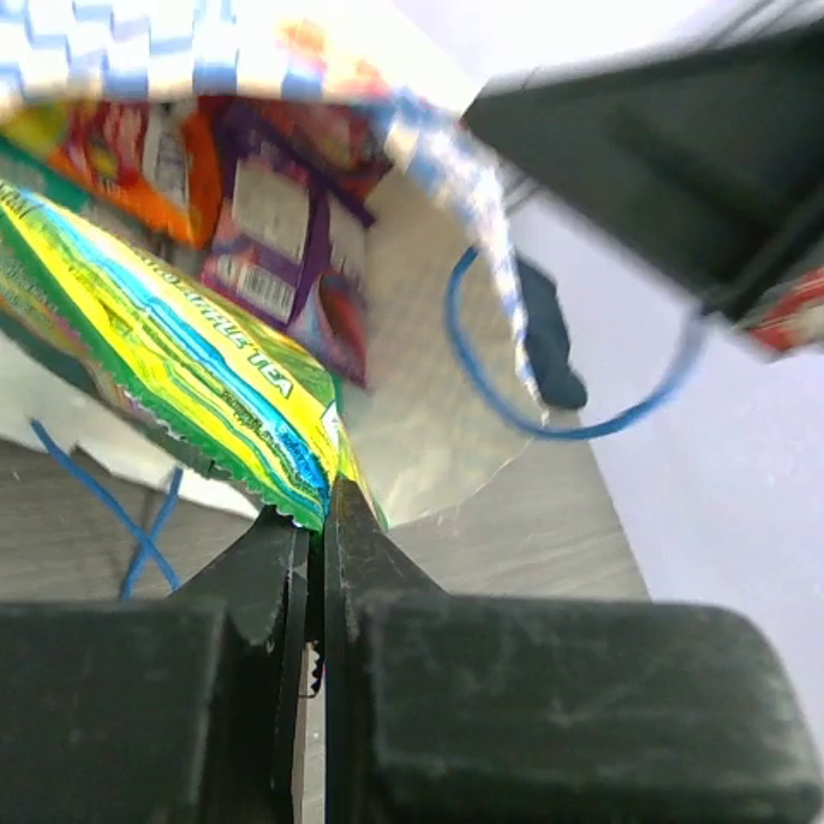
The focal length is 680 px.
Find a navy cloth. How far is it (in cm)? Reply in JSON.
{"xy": [550, 342], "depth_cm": 65.3}
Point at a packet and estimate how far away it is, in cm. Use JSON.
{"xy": [172, 356], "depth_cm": 11.3}
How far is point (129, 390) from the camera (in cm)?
11.0
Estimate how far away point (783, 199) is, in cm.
15.2
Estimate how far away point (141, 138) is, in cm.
36.1
